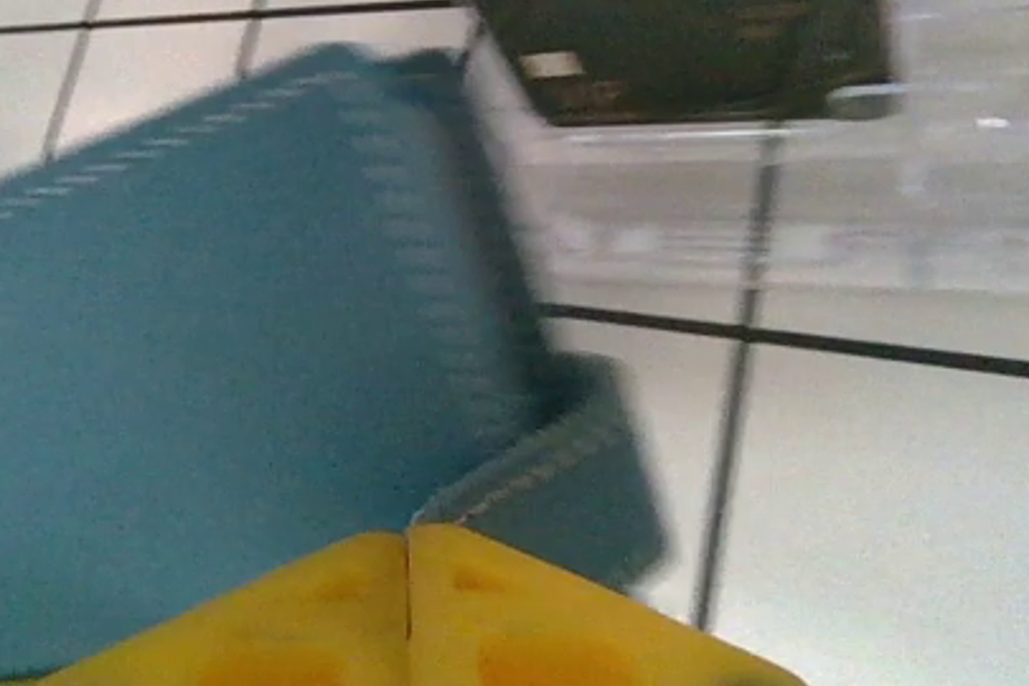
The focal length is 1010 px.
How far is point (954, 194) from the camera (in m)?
0.239
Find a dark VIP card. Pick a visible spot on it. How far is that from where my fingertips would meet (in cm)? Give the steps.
Where the fingertips would meet: pixel (405, 589), depth ≈ 9.3 cm
Dark VIP card: pixel (766, 31), depth ≈ 21.7 cm
Ahead = object depth − fingertip depth = 21.7 − 9.3 = 12.4 cm
Right of the fingertips ≈ 8.1 cm
Down from the fingertips ≈ -7.5 cm
Straight-line distance = √(ahead² + right² + down²) = √(12.4² + 8.1² + (-7.5)²) = 16.6 cm
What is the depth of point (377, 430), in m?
0.099
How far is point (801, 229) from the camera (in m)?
0.256
